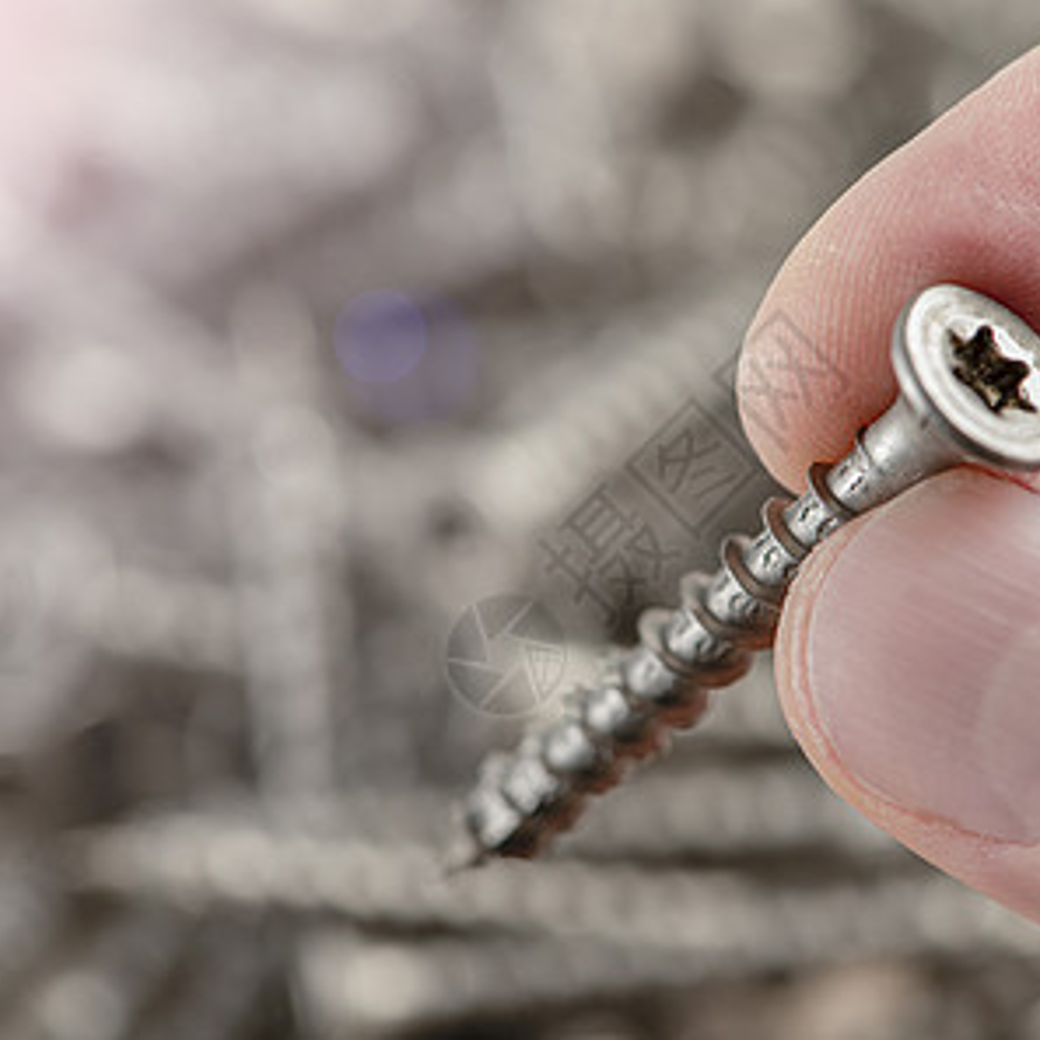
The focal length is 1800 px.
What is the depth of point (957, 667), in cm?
7.6
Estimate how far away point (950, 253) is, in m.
0.091
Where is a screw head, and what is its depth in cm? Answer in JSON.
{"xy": [982, 379], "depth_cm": 7.5}
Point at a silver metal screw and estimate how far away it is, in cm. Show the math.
Pixel: (740, 607)
Opposite edges: (453, 866), (1034, 334)
Span in pixels = √((1034 − 453)² + (866 − 334)²) = 788 px
True span ≈ 3.5 cm
Distance = focal length × true span ÷ span in pixels = 1800 × 3.5 ÷ 788 = 8.0 cm
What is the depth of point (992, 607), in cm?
7.5
